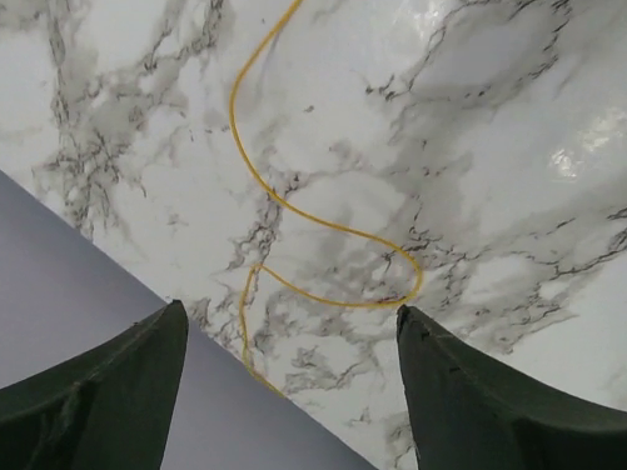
> Distance from camera to the point at (512, 338): does it exceed 360 millimetres? Reply YES or NO.
NO
> Can you see whether the point at (65, 144) or the point at (444, 170) is farther from the camera?
The point at (65, 144)
> The point at (222, 149) is it farther from camera than the point at (53, 184)? Reply YES or NO.
NO
> How far is the point at (294, 244) from me, looking through this camera? No need to be exact. Write numbers in words.
Two hundred ninety-eight millimetres
> Tell me if the point at (110, 108) is nearer to the camera than 500 millimetres. Reply YES or NO.
YES
> Distance of the point at (444, 170) relative to the point at (110, 108)? No need to be exact. Write numbers in words.
Two hundred four millimetres
